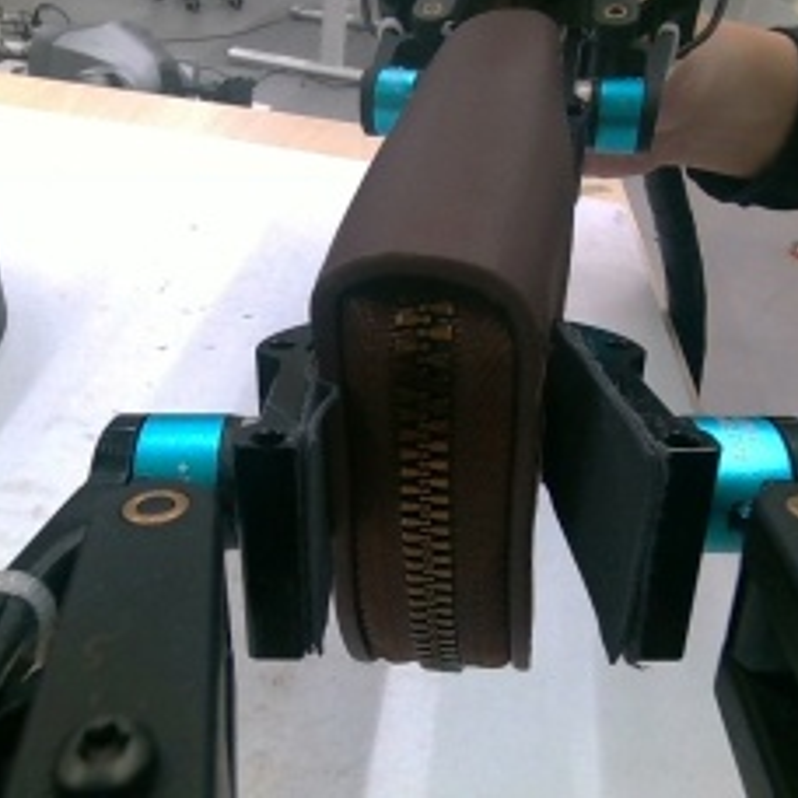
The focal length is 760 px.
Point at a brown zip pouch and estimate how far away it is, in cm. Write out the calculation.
Pixel: (439, 295)
Edges: (314, 322), (547, 346)
Apparent size = sqrt((547 - 314)**2 + (346 - 322)**2) = 234 px
Physical size ~ 2.7 cm
Depth = focal length * physical size / apparent size = 760 * 2.7 / 234 = 8.8 cm
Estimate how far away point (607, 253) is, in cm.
42.4
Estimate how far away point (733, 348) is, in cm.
168.3
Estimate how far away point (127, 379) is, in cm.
29.5
